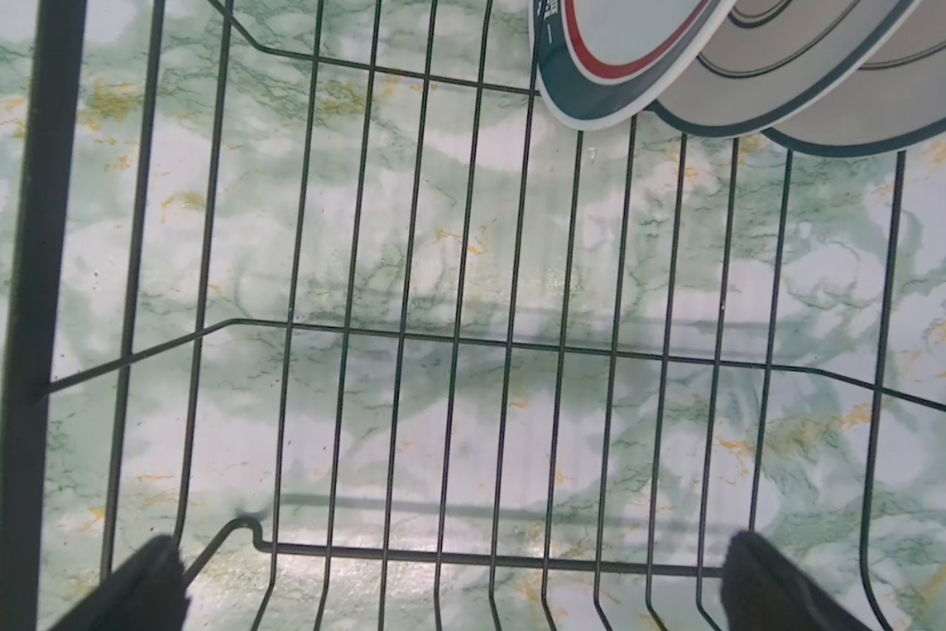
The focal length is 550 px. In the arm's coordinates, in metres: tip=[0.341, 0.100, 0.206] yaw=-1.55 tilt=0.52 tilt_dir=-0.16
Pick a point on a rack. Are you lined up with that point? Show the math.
Rack: pixel (40, 108)
Where the gripper would land: (402, 374)
Gap right in the image ≈ -0.092 m
Gap up in the image ≈ 0.083 m
Image right, in the arm's axes = (cos(yaw), sin(yaw)) = (cos(-1.55), sin(-1.55)) = (0.021, -1.000)
Image up, in the arm's axes = (-sin(yaw), cos(yaw)) = (1.000, 0.021)
Move = gap right * image right + gap up * image up = -0.092 * (0.021, -1.000) + 0.083 * (1.000, 0.021) = (0.081, 0.094) m
Goal = tip + move = (0.341, 0.100) + (0.081, 0.094) = (0.422, 0.194) m
Length of the move = sqrt(0.081^2 + 0.094^2) = 0.124 m
Lined up (within 0.02 m)? 0.124 >= 0.02, so no
